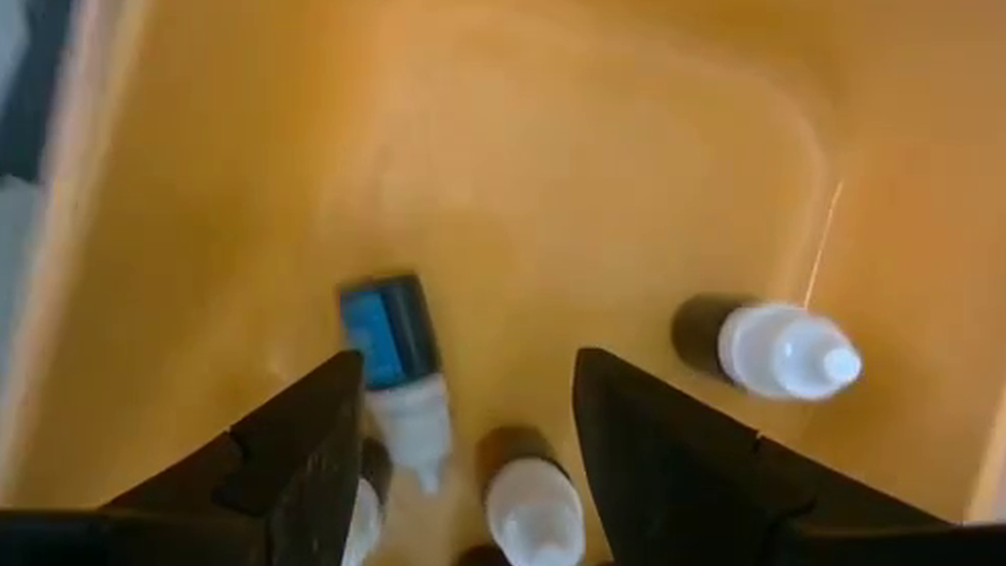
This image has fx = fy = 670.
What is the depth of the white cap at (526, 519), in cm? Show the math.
True size: about 1.7 cm
Edges: (489, 522), (583, 516)
Size in pixels = sqrt((583 - 489)^2 + (522 - 516)^2) = 94 px
Depth = focal length * true size / size in pixels = 670 * 1.7 / 94 = 12.1 cm
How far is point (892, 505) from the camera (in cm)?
5.9
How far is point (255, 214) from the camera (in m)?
0.134
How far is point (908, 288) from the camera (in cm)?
12.7
